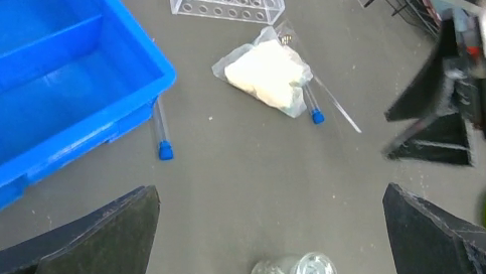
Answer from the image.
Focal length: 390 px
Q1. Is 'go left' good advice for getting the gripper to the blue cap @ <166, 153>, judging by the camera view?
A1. yes

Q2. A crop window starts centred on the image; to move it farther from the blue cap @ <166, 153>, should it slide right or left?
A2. right

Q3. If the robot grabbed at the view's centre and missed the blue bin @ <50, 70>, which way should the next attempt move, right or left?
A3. left

